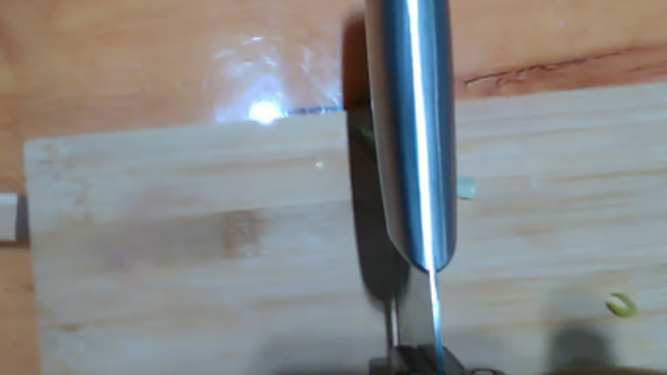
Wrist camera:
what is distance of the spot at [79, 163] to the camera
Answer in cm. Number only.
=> 27.9
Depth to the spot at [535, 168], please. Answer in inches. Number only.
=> 11.5
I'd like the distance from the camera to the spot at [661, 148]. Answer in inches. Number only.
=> 11.7
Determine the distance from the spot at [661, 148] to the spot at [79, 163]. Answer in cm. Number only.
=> 23.5
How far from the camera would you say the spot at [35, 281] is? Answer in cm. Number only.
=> 27.4
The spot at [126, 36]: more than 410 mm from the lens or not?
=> No
